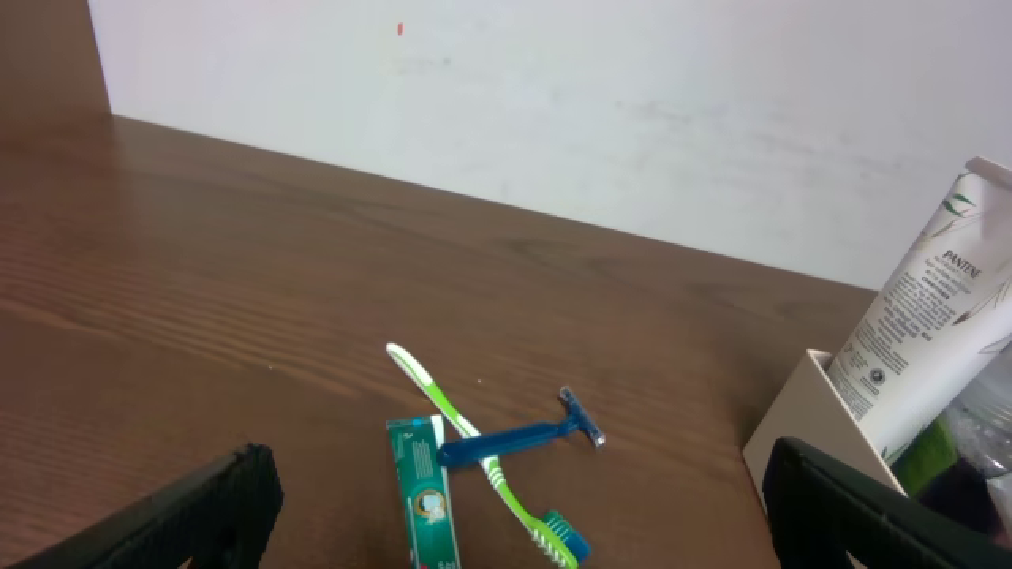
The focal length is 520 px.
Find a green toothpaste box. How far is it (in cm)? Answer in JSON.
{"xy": [416, 433], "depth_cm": 29.3}
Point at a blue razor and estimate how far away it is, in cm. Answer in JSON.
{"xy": [465, 451], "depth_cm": 28.5}
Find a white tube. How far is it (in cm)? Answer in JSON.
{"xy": [933, 331], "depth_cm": 24.1}
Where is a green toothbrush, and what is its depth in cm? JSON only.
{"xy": [543, 528], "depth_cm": 25.9}
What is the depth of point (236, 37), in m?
0.56
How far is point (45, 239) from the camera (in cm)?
39.7
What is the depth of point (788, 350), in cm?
46.7
